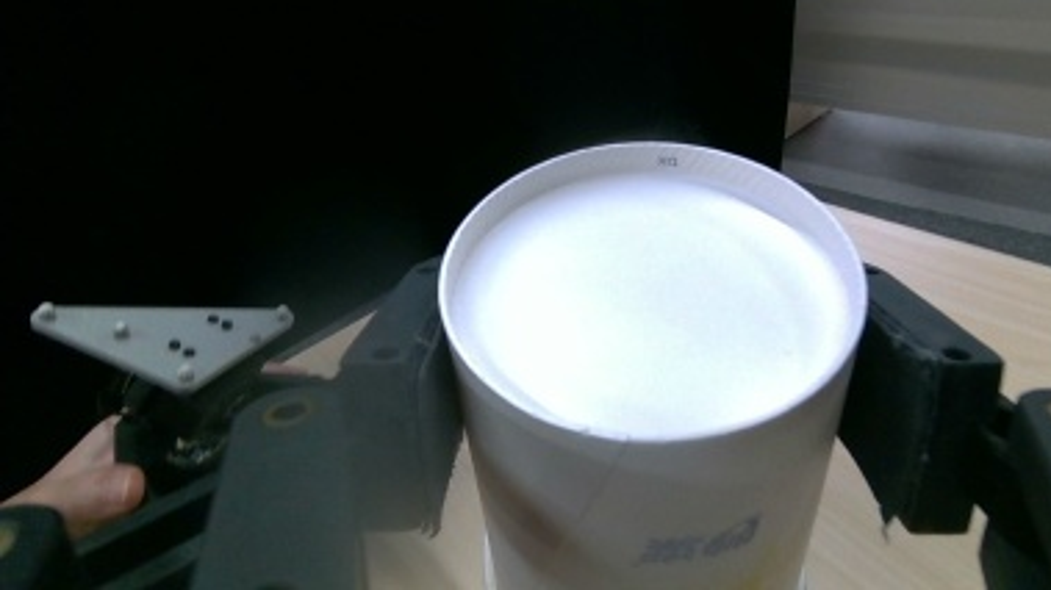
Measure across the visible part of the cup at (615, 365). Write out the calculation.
Actual size ~ 4.7 cm
Edge pixels: (456, 365), (852, 365)
Apparent size = 852 - 456 = 396 px
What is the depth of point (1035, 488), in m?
0.061
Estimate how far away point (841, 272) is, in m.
0.082
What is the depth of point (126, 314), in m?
0.258
